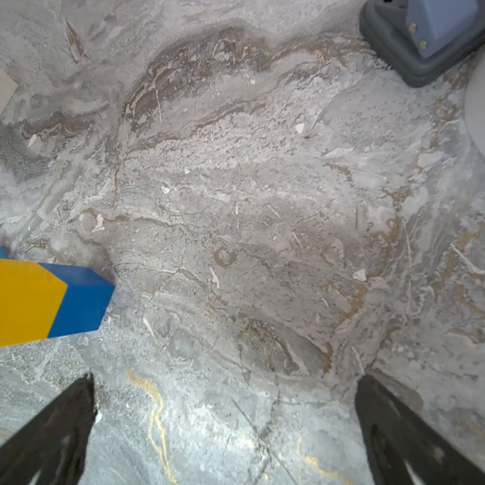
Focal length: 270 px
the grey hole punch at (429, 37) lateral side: right
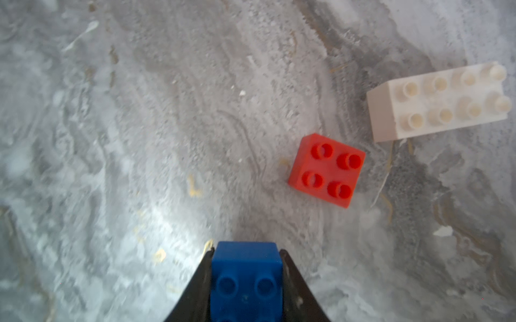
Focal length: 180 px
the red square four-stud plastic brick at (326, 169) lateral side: right
